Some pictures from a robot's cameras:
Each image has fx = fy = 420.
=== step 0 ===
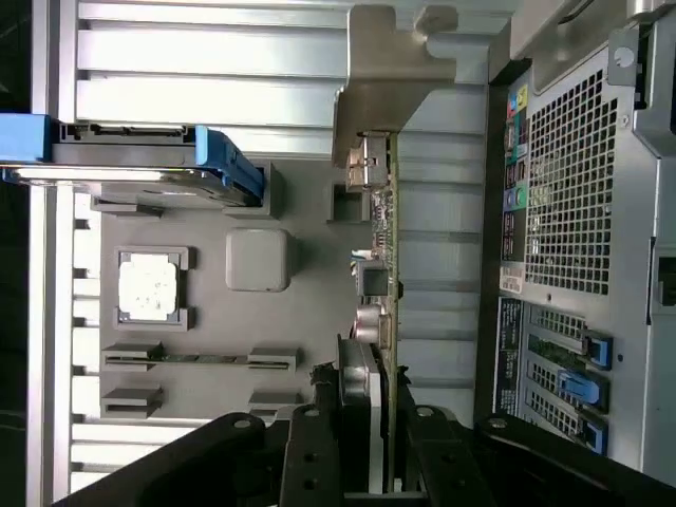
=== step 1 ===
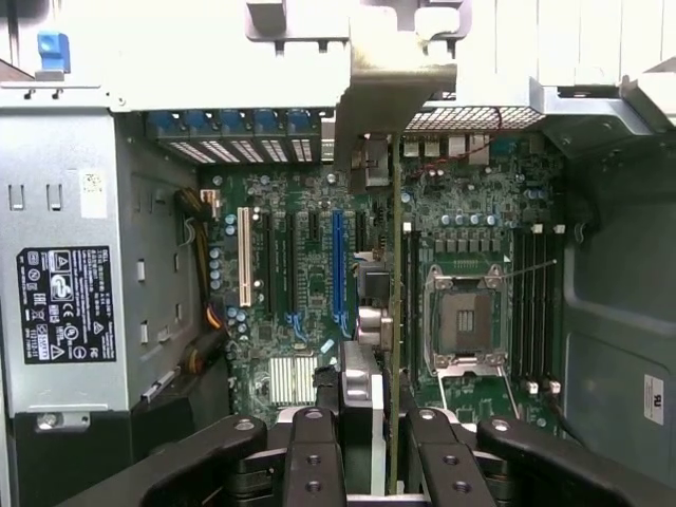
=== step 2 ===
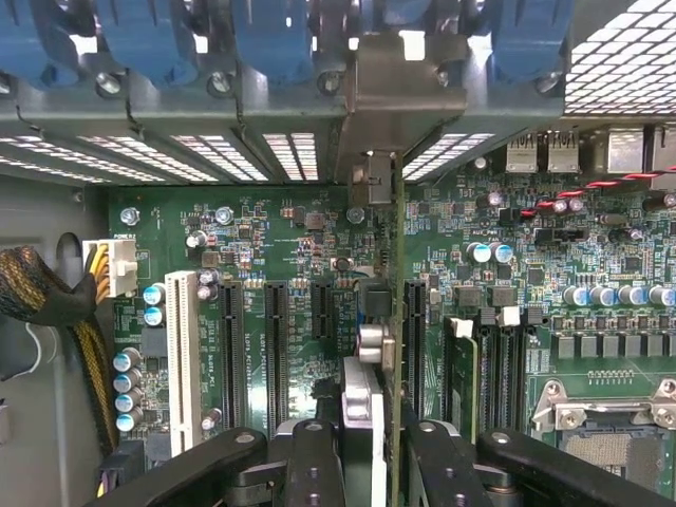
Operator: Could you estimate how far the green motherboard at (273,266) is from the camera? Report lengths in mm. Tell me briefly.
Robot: 187 mm.
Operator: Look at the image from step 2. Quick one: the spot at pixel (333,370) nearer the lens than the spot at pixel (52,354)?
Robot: no
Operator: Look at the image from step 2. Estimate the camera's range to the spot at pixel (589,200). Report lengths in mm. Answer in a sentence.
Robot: The spot at pixel (589,200) sits about 189 mm away.
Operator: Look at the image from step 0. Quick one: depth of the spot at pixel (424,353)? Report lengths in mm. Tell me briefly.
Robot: 337 mm or so.
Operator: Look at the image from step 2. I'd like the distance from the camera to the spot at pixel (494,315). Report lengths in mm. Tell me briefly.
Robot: About 173 mm.
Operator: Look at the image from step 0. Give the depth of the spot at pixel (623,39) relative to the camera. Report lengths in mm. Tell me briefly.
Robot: About 178 mm.
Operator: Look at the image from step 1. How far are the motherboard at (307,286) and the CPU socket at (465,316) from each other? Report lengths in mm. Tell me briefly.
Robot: Approximately 146 mm.
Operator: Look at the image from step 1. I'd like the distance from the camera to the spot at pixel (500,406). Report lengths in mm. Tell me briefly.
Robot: About 386 mm.
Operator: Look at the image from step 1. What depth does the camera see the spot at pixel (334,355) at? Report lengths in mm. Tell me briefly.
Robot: Roughly 376 mm.
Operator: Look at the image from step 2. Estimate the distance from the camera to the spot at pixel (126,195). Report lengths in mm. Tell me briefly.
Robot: Maybe 183 mm.
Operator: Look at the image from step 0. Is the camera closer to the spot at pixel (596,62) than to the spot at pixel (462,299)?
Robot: yes
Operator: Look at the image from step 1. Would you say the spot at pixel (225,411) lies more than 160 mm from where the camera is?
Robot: yes
